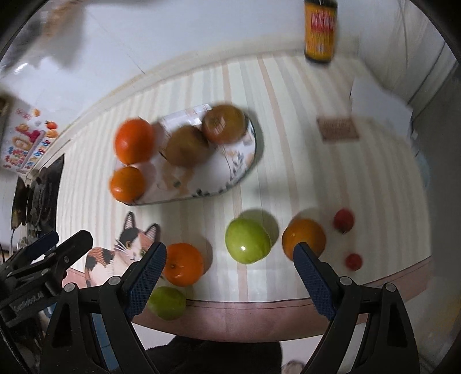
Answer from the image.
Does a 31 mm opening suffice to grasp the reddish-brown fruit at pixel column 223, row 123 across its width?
No.
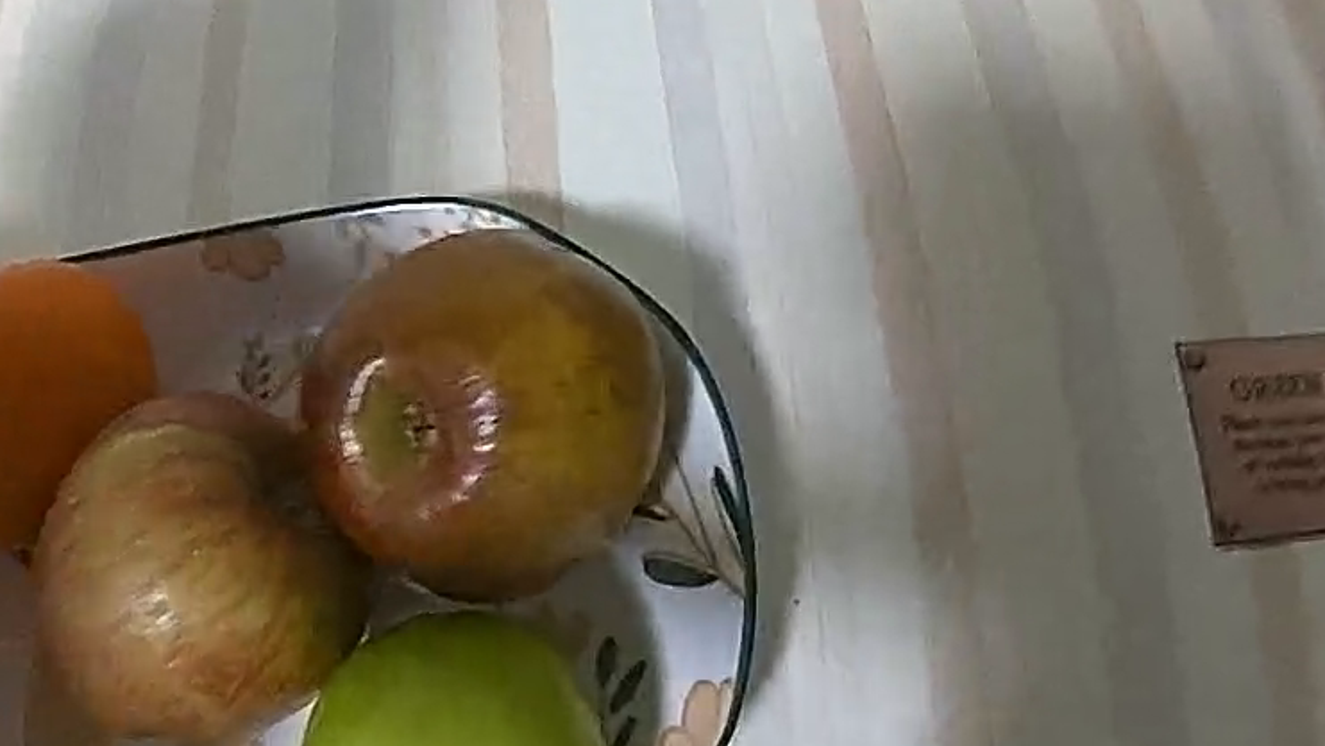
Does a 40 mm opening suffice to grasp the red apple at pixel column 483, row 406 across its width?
No.
